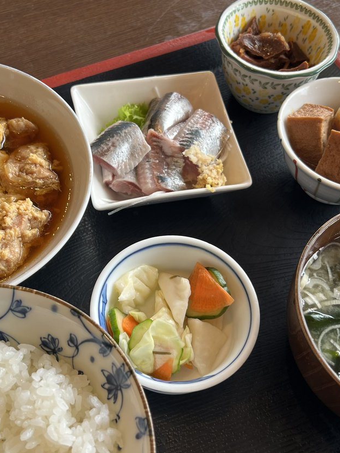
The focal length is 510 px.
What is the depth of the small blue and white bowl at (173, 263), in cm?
29.2
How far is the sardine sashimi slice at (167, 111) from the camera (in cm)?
39.0
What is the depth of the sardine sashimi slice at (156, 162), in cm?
37.0
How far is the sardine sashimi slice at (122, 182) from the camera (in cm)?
35.9
